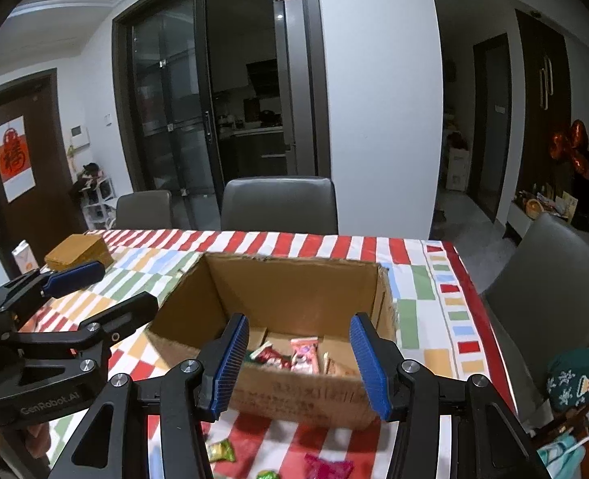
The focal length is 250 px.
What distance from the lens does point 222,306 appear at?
0.367 meters

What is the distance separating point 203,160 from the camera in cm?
161.1

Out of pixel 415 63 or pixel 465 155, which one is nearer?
pixel 415 63

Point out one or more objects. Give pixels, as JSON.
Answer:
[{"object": "larger pink packet", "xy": [328, 477]}]

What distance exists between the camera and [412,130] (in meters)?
1.088

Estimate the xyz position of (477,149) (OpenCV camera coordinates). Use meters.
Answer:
(2.400, -1.217, 2.494)

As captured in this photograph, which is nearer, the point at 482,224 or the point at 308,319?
the point at 308,319

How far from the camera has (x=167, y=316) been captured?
0.792 feet

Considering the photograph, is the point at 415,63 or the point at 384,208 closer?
the point at 415,63

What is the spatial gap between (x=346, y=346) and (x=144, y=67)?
83.31 inches

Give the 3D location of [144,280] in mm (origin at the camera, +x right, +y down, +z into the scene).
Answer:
(-372, 96, 533)

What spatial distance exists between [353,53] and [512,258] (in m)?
1.120

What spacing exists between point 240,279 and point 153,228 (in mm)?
670

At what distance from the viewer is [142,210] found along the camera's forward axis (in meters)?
0.834

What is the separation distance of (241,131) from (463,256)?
123.14 inches

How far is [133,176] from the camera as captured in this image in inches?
66.02

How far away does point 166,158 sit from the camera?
1663 mm

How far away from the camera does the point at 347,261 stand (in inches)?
11.09
